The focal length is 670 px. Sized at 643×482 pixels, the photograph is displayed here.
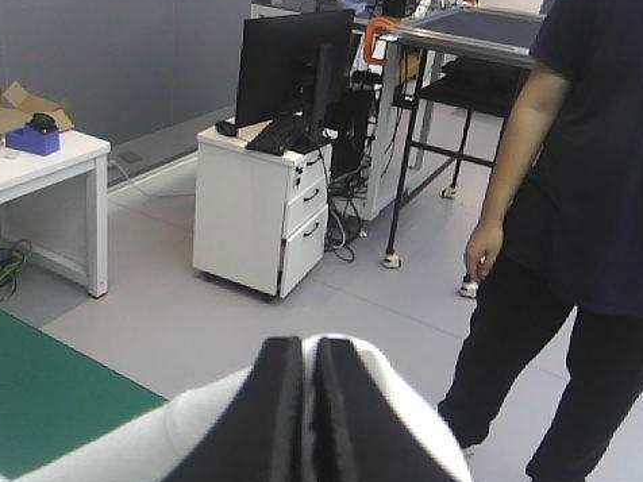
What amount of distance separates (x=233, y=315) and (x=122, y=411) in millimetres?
1734

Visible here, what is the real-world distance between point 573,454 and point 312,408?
179.2 cm

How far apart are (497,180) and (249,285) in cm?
149.0

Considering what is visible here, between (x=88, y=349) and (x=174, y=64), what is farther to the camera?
(x=174, y=64)

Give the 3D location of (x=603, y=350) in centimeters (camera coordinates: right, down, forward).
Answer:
(61.6, 23.8, 150.7)

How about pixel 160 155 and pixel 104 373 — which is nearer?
pixel 104 373

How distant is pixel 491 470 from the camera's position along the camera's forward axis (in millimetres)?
2043

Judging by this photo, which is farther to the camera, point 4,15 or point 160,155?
point 160,155

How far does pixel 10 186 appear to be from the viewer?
195.5cm

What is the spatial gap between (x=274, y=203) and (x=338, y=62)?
644 millimetres

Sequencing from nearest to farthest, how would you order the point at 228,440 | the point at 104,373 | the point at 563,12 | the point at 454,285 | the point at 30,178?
the point at 228,440 < the point at 104,373 < the point at 563,12 < the point at 30,178 < the point at 454,285

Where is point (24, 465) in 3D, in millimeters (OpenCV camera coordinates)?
(-354, 267, 807)

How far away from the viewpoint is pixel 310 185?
2.65 m

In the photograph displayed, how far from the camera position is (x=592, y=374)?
1561 millimetres

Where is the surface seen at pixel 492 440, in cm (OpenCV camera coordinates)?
(53.4, 62.4, 215.5)

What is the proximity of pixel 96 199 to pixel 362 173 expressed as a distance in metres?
1.38

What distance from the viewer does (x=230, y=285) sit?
2828mm

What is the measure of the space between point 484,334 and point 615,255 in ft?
1.51

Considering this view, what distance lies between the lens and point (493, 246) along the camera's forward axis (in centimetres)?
143.6

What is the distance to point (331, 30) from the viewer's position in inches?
101.03

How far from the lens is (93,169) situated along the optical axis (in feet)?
7.62

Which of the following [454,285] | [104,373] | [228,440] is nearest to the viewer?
[228,440]

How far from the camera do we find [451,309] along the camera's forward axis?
288.0 cm
